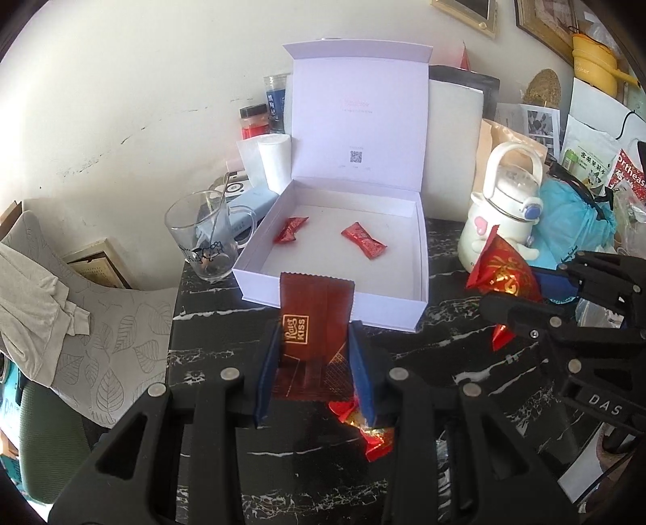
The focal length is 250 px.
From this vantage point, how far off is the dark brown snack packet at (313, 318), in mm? 116 mm
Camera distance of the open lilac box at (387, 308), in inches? 9.8 in
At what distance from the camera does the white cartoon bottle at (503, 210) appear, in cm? 22.7 cm
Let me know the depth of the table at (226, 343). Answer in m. 0.271 m
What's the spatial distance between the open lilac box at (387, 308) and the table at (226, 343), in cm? 18.9 cm
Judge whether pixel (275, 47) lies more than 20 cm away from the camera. yes
